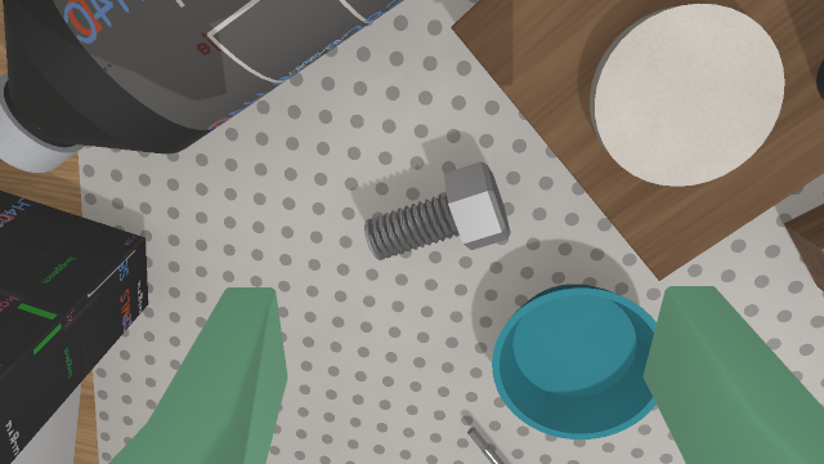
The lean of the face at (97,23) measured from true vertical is 87°.
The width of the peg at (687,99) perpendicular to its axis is 1.8 inches.
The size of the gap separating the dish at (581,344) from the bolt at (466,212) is 0.9 inches.
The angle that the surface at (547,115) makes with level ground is 0°.
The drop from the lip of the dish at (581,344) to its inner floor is 0.6 inches.
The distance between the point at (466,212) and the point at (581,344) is 2.9 inches.
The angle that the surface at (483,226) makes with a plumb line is 90°.
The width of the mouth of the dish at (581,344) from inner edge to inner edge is 2.2 inches.
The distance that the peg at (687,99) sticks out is 0.3 inches.
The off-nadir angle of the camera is 20°.
